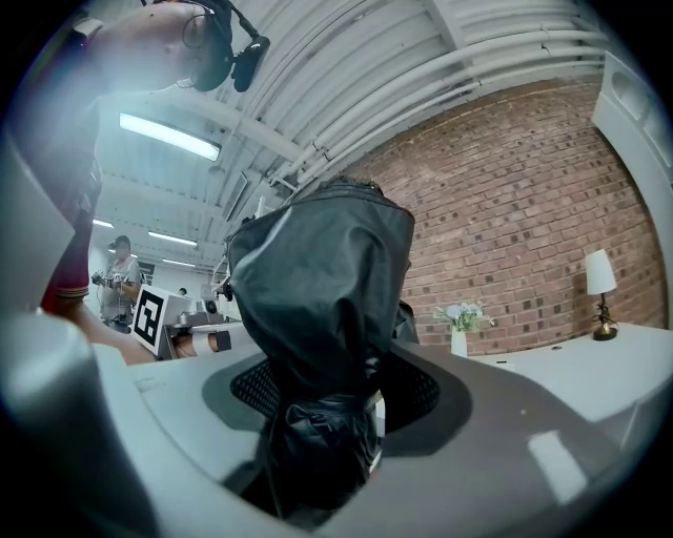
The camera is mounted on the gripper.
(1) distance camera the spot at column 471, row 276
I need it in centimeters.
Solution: roughly 72.4 centimeters
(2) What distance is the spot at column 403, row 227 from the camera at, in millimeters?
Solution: roughly 86 millimeters
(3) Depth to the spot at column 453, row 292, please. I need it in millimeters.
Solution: roughly 781 millimeters
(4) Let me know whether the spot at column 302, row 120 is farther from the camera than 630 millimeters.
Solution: yes
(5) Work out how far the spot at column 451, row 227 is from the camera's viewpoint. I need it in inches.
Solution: roughly 32.8 inches
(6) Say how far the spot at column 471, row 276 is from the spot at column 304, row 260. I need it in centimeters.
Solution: roughly 100.4 centimeters
